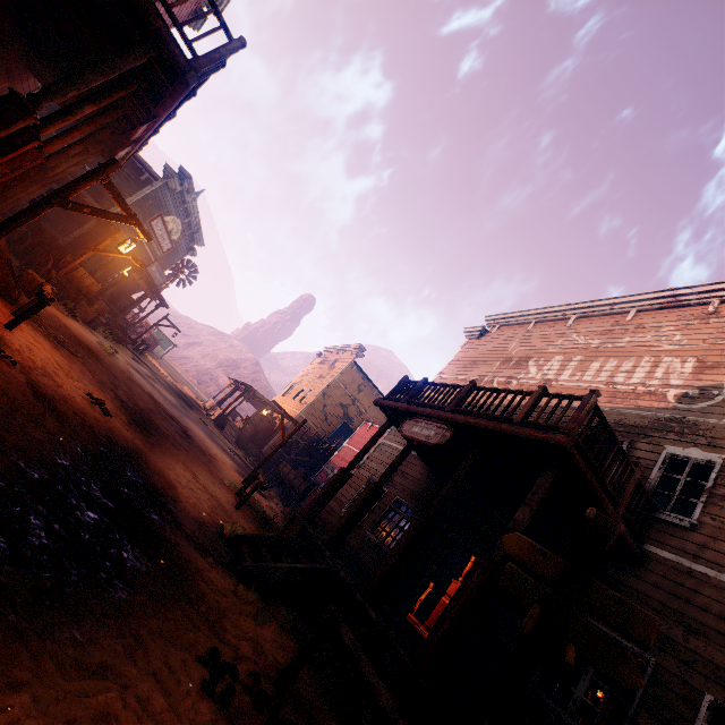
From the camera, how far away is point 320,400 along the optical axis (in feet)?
96.4

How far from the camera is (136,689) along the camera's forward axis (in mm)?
2457

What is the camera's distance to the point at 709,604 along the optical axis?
5.59m

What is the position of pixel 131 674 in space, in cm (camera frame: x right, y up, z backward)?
(-160, -216, -251)

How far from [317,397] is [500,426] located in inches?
925

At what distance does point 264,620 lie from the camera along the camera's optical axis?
4.96 metres

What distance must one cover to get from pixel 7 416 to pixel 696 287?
1521 cm

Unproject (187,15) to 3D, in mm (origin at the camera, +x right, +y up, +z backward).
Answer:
(-7220, 14322, -14953)

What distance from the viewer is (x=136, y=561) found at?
3.75 m

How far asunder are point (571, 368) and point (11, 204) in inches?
722

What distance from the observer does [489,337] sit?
16531 millimetres

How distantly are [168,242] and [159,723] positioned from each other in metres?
27.6

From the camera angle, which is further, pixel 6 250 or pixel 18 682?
pixel 6 250

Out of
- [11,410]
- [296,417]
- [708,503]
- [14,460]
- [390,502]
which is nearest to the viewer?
[14,460]

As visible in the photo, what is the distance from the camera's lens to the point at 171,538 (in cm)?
485

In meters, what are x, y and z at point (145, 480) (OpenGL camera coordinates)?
(-3.50, -1.91, -5.84)

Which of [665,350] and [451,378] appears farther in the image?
[451,378]

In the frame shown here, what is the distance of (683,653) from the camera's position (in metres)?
5.38

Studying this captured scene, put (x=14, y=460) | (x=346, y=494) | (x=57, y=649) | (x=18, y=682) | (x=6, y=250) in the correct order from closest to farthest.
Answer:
(x=18, y=682)
(x=57, y=649)
(x=14, y=460)
(x=6, y=250)
(x=346, y=494)

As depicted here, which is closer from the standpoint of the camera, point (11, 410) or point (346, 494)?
point (11, 410)

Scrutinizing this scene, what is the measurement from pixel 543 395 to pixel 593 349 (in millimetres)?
6309

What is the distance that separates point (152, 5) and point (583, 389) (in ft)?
40.4

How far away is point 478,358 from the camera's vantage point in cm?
1572
